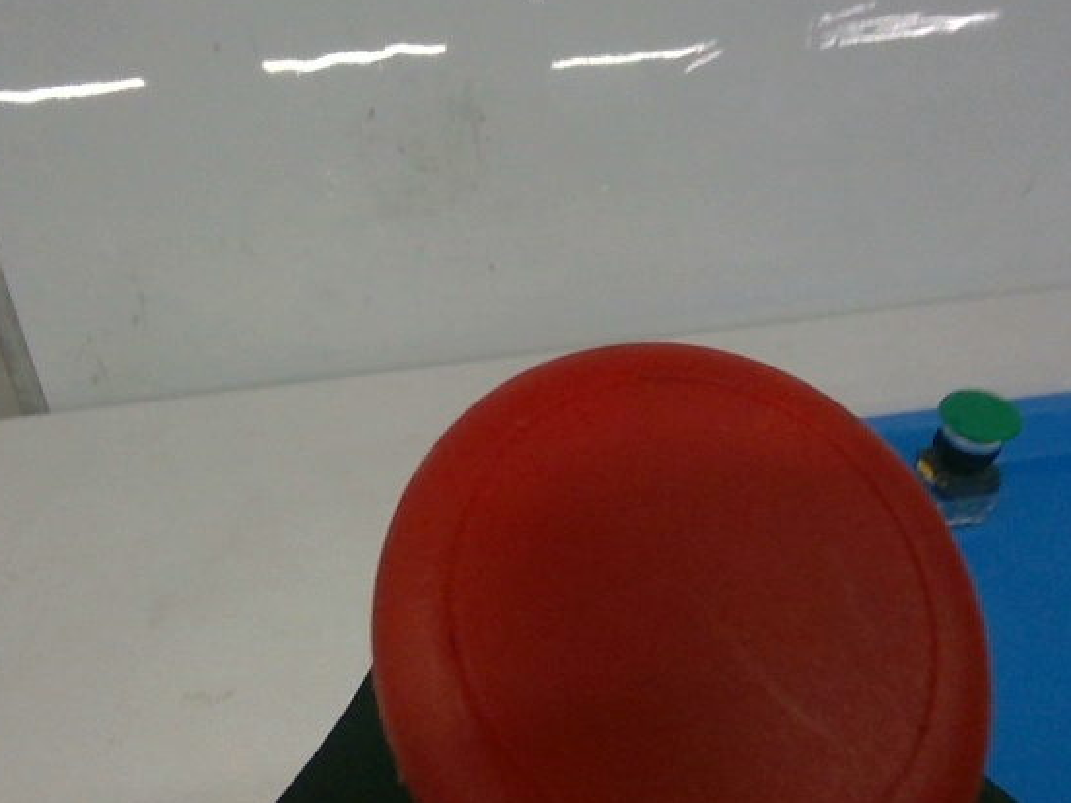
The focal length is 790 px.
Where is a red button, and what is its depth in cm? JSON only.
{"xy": [687, 597], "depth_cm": 6.7}
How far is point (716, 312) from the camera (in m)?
0.622
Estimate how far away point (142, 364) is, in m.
0.599
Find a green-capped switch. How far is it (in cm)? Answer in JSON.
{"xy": [974, 428], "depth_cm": 39.7}
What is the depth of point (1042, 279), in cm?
63.5
